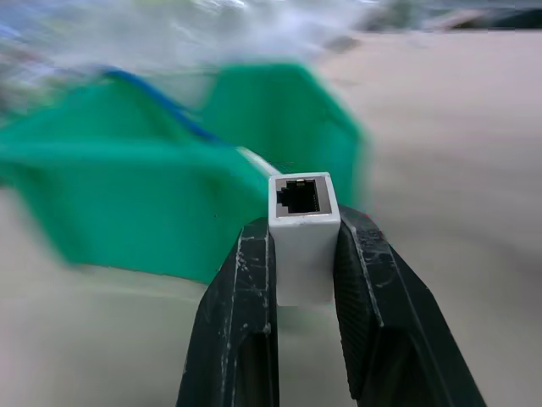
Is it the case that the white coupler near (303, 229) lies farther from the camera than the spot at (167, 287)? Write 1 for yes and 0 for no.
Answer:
0
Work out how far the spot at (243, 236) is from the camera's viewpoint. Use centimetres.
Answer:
Approximately 8.0 centimetres.
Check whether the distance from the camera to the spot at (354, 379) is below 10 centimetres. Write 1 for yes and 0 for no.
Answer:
1
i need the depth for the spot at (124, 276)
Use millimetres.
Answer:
Approximately 160 millimetres.
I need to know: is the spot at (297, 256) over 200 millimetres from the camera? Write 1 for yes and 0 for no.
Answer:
0
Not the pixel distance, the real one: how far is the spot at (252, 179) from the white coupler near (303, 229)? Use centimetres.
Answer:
Approximately 3.2 centimetres.
